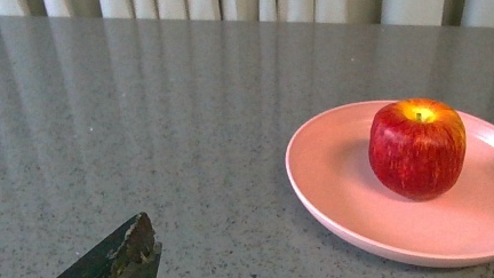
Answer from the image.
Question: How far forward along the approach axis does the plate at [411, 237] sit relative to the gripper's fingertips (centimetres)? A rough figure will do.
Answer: 15

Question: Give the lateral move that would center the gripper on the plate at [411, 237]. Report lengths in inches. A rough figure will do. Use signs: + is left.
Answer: -3

